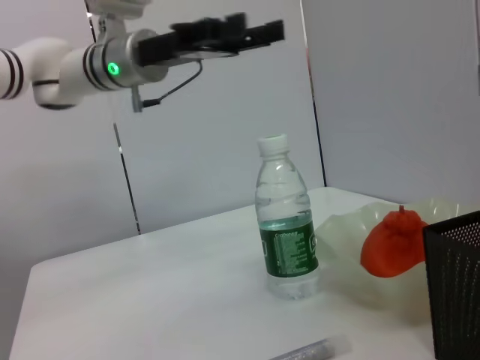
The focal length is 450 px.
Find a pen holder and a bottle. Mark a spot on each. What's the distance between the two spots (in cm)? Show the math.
Pen holder: pixel (452, 240), depth ≈ 30.7 cm
Bottle: pixel (282, 200), depth ≈ 47.8 cm
Gap across the image ≈ 10.2 cm
Depth gap = 47.8 - 30.7 = 17.1 cm
Total distance = √(gap across the image² + depth gap²) = √(10.2² + 17.1²) = 19.9 cm
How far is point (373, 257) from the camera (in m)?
0.478
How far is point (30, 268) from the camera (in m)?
0.810
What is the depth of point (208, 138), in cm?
90.3
